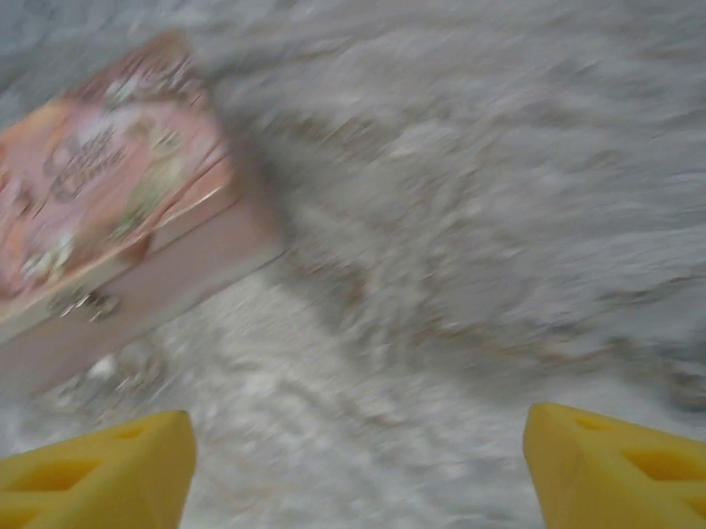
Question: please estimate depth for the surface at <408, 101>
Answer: about 13.3 inches

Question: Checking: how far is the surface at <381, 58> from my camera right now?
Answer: about 14.4 inches

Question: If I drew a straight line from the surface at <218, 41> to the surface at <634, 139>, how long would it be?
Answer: about 15.6 inches

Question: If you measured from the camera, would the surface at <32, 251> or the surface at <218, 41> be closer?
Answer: the surface at <32, 251>

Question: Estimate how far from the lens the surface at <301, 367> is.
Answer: about 10.7 inches

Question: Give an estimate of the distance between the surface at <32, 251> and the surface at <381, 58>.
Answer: about 11.7 inches

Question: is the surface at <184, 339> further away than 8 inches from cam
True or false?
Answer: true

